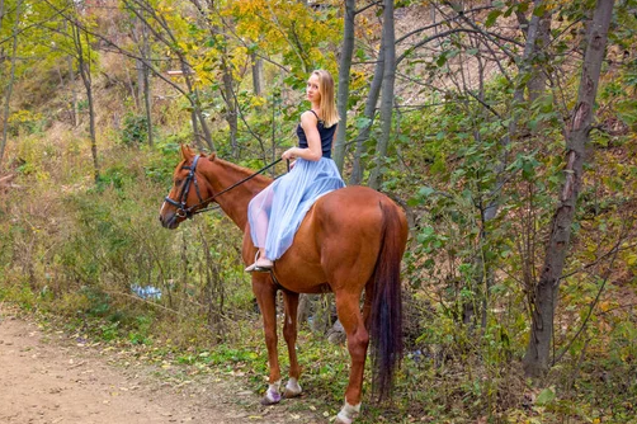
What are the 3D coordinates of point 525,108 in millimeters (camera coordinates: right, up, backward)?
(1565, 780, -5429)

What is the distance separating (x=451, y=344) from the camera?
5.87 m

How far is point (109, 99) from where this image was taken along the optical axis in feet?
95.3

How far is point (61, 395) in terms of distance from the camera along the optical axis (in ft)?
22.4

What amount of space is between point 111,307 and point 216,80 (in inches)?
135

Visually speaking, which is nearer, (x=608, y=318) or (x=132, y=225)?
(x=608, y=318)

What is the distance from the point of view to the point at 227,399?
21.5 ft

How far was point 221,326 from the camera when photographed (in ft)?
27.8

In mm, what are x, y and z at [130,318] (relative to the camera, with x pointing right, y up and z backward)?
(-2529, -1422, -9580)

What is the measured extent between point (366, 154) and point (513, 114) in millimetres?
1696

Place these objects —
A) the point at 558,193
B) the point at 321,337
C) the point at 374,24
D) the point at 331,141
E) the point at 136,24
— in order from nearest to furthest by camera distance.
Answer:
the point at 558,193, the point at 331,141, the point at 321,337, the point at 374,24, the point at 136,24

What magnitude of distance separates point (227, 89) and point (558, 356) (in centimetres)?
605

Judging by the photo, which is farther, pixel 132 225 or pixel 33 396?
pixel 132 225

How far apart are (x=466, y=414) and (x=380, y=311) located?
98 centimetres

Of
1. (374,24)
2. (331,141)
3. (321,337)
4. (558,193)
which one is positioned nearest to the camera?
(558,193)

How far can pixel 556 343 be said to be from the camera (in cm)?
615

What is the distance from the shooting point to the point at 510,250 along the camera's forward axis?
574 centimetres

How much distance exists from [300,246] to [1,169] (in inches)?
770

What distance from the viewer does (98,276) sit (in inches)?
401

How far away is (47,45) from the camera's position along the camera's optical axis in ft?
57.9

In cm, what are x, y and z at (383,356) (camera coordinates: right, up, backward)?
(49, -108, -538)

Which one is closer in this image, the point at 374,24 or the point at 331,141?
the point at 331,141

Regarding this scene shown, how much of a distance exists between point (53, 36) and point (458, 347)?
15427mm
